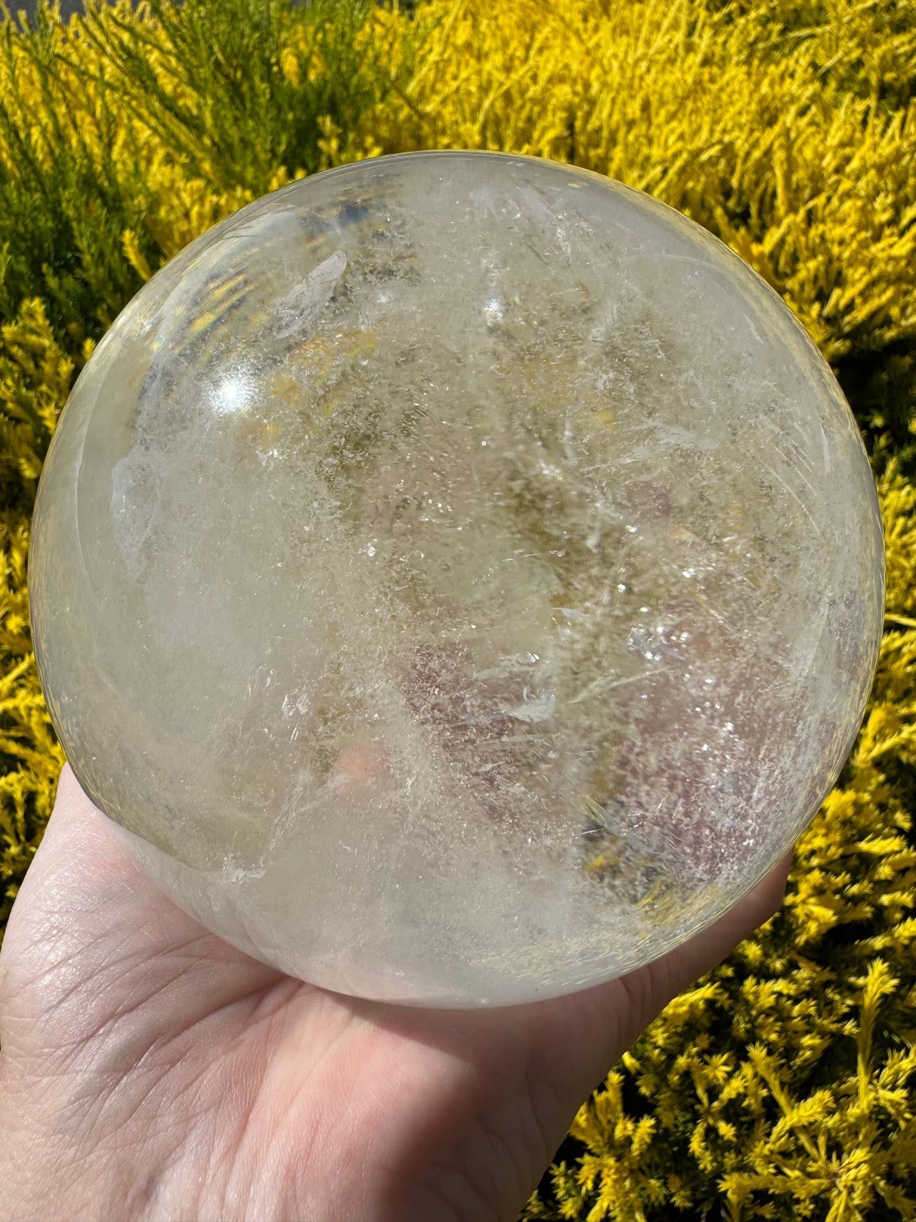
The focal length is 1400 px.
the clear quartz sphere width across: 14.5 centimeters
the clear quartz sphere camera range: 22.8 centimeters
